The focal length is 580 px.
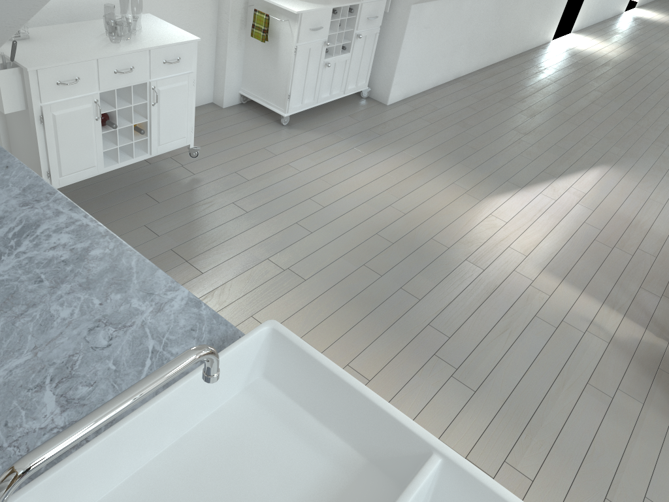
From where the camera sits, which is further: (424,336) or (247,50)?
(247,50)

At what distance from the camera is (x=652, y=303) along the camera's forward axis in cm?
355

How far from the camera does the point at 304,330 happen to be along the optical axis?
2848 mm

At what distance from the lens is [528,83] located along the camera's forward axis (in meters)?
6.61

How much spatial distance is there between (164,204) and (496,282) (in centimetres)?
205

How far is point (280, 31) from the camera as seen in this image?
169 inches

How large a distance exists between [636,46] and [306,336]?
866 centimetres

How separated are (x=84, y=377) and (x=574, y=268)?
321 cm

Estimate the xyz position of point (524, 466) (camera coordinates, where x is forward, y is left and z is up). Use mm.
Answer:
(2433, -797, -977)

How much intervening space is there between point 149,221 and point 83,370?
214 cm

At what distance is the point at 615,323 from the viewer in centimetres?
332

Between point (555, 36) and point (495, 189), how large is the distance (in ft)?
31.0

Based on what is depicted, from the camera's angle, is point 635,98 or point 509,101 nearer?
point 509,101

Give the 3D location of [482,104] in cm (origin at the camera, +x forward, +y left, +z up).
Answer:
(581, -148, 129)

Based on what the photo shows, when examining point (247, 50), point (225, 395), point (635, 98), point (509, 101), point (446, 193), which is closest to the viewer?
point (225, 395)

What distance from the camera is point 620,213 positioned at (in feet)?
14.6

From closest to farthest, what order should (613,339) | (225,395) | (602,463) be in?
(225,395), (602,463), (613,339)

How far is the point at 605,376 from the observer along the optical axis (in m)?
2.96

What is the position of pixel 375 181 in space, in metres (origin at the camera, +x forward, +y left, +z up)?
(4.17, -0.29, 0.38)

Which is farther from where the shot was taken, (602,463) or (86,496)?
(602,463)

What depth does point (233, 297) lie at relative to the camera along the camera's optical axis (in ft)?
9.66

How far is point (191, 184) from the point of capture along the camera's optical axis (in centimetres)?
372

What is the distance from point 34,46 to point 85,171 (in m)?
0.66
